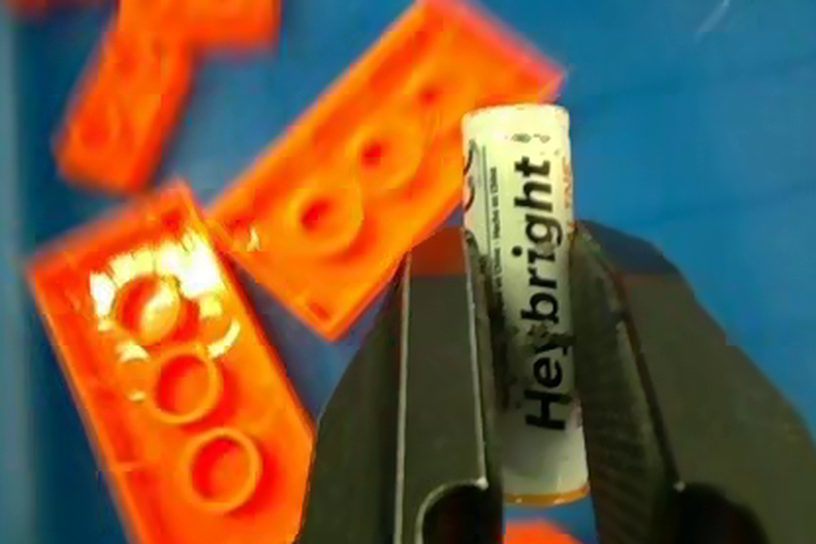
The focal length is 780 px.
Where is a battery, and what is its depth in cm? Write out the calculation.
Pixel: (528, 285)
Opposite edges: (513, 107), (533, 501)
Size in the image = √((533 − 513)² + (501 − 107)²) = 395 px
Actual size ≈ 4.8 cm
Depth = focal length × actual size ÷ size in the image = 780 × 4.8 ÷ 395 = 9.5 cm
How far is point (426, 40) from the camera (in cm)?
16.7
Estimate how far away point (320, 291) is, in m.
0.15
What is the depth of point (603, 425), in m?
0.07
